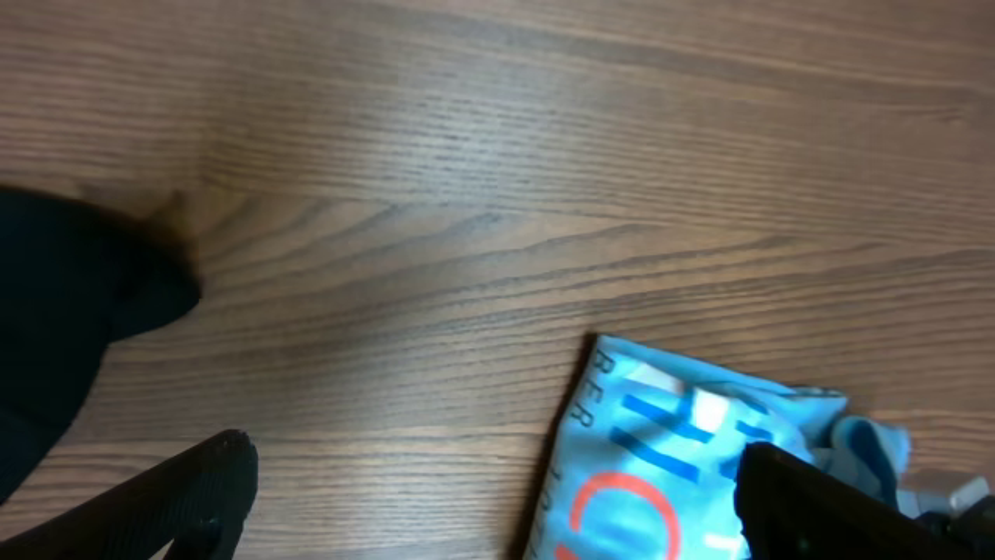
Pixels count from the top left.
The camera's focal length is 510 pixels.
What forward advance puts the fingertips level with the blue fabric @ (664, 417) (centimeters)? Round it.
13 centimeters

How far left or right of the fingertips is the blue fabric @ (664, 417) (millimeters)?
84 millimeters right

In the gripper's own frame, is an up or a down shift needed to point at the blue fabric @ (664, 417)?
down

